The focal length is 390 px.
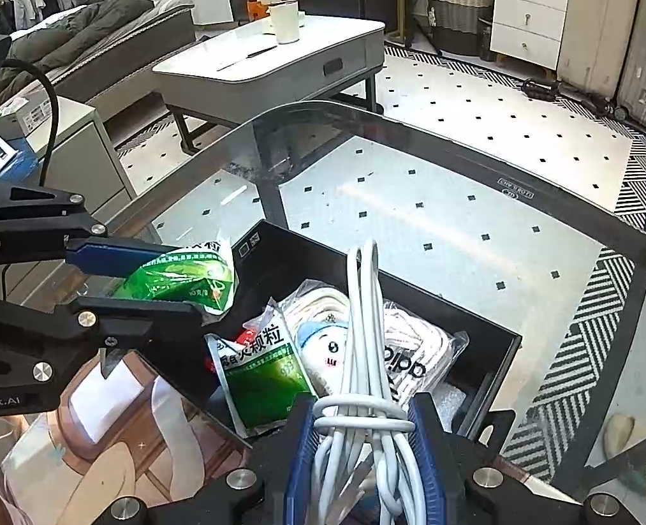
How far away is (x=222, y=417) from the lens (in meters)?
0.236

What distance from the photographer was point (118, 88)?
1469 millimetres

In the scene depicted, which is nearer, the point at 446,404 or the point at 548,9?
the point at 446,404

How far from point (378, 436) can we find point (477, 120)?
1.411 metres

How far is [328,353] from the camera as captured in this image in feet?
0.601

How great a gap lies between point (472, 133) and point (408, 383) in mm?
1237

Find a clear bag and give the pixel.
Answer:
(418, 353)

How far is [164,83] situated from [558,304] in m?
1.301

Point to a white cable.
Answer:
(363,442)

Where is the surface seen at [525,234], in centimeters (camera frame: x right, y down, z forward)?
(49.9, -8.1, 88.4)

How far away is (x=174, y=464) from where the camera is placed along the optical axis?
222 mm

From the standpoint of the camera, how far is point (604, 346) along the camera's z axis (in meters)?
0.655

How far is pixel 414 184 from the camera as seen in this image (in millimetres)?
1043

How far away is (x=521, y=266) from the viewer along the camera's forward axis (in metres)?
0.820

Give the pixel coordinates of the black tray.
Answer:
[497,353]

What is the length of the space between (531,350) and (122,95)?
6.026 ft

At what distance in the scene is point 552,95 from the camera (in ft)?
4.552

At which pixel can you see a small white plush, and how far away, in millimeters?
[328, 346], 185 millimeters

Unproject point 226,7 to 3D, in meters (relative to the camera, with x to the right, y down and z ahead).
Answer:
(-0.810, -2.037, 2.564)

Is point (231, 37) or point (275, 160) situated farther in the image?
point (231, 37)

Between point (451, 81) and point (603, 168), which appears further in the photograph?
point (451, 81)
